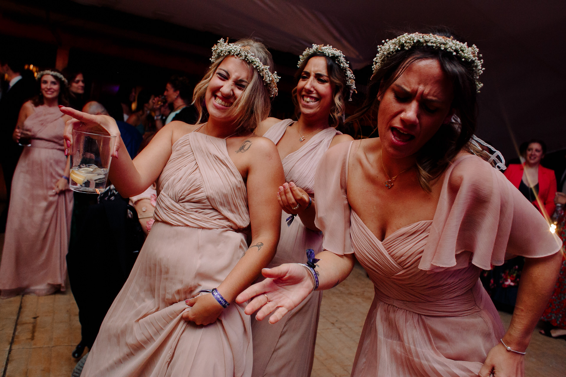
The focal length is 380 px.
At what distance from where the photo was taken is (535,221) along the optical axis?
3.75 feet

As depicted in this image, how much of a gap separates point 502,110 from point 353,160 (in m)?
4.29

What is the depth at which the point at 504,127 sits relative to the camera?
196 inches

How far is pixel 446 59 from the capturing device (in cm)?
117

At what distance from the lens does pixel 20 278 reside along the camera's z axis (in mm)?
3654

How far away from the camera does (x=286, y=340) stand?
73.6 inches

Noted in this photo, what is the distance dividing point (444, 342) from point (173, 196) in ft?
3.87

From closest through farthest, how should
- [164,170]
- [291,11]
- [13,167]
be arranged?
[164,170] < [291,11] < [13,167]

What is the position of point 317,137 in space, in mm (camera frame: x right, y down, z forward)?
(204, -298, 2223)

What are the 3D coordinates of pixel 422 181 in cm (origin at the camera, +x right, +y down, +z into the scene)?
(47, -2, 128)

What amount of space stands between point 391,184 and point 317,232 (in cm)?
77

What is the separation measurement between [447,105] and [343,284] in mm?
4161

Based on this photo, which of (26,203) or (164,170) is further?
(26,203)

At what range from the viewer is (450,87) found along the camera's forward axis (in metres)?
1.17

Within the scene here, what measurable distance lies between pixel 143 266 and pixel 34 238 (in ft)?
9.08

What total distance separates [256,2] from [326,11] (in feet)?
2.70

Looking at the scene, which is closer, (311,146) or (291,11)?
(311,146)

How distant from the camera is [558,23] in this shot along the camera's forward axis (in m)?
3.59

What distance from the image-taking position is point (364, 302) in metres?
4.42

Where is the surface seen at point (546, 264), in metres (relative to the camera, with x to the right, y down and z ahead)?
(0.81, 0.23, 1.15)

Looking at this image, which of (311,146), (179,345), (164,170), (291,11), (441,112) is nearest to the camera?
(441,112)

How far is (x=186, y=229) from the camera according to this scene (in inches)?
62.9

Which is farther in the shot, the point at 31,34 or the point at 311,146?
the point at 31,34
